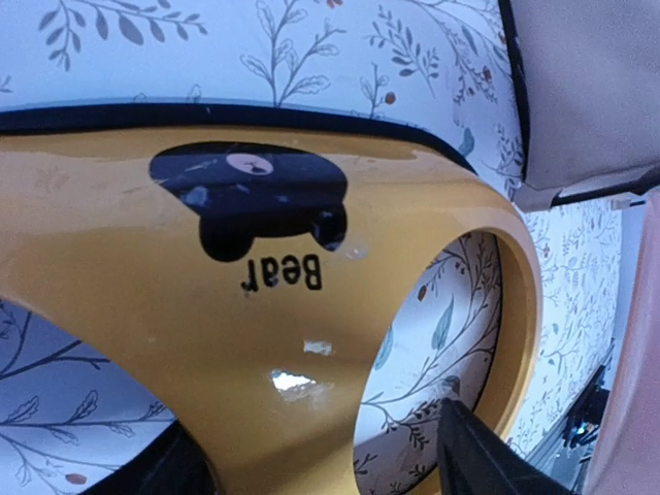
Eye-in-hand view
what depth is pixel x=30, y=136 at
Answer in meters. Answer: 0.074 meters
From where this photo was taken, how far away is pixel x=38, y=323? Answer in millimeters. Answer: 82 millimeters
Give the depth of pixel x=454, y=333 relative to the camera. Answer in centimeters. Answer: 19.2 centimeters
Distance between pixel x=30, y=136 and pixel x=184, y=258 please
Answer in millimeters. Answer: 68 millimeters
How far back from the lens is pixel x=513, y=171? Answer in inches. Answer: 8.8 inches
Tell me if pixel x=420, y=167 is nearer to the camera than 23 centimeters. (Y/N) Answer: Y
